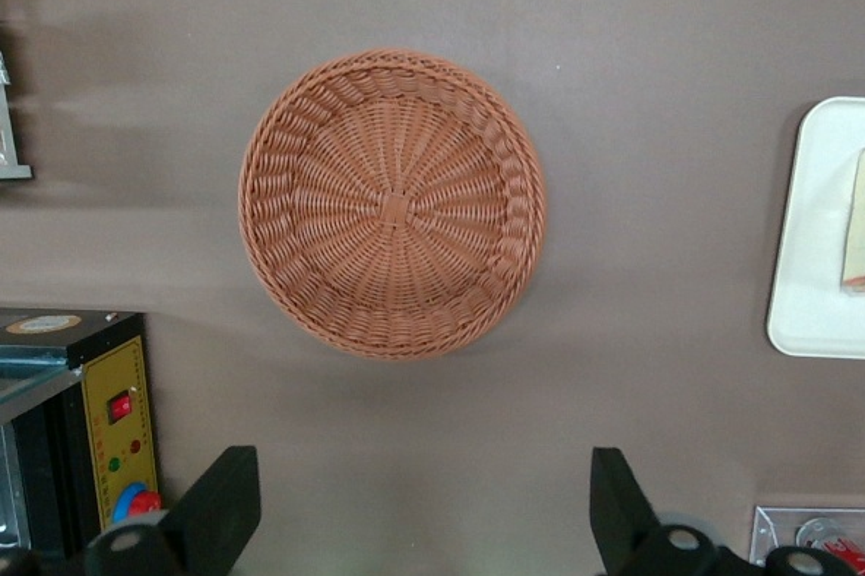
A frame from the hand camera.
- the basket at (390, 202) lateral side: left
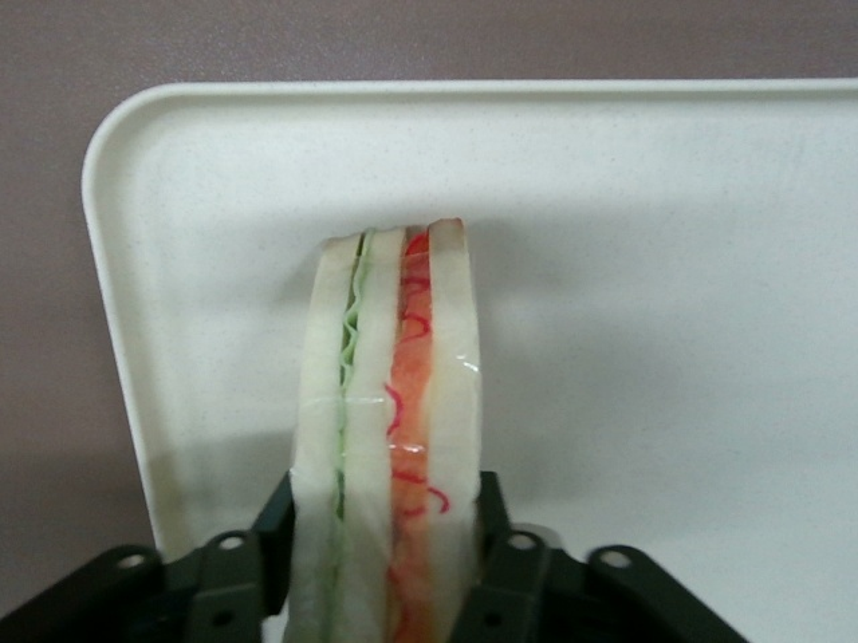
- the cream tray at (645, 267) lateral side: right
